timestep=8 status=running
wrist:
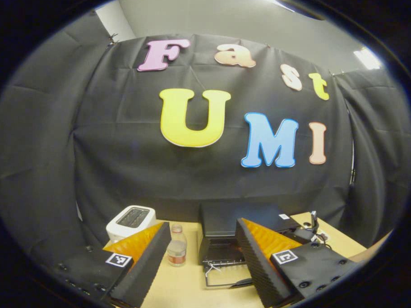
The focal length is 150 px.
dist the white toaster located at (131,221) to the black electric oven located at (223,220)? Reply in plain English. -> The 3D distance between the white toaster located at (131,221) and the black electric oven located at (223,220) comes to 32.2 cm.
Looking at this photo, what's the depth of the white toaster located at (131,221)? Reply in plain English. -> From where the picture was taken, the white toaster located at (131,221) is about 40.3 cm away.
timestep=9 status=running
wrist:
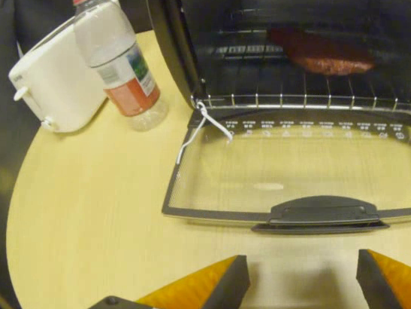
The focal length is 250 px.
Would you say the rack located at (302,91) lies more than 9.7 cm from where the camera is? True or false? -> true
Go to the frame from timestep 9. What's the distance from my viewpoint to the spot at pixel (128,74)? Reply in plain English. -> The camera sees the spot at pixel (128,74) at a depth of 23.8 cm.
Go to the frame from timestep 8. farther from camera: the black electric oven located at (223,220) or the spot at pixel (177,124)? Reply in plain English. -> Of the black electric oven located at (223,220) and the spot at pixel (177,124), the one with the larger depth is the spot at pixel (177,124).
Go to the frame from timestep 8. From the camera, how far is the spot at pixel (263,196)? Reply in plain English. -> In camera coordinates, the spot at pixel (263,196) has a depth of 74.1 cm.
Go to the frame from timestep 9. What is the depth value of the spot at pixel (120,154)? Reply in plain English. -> The spot at pixel (120,154) lies at roughly 30.2 cm from the camera.
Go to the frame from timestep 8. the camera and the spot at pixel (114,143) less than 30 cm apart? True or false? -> false
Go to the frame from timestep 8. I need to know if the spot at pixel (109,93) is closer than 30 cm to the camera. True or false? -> false
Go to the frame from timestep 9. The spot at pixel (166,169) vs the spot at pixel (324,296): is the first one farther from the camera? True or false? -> true
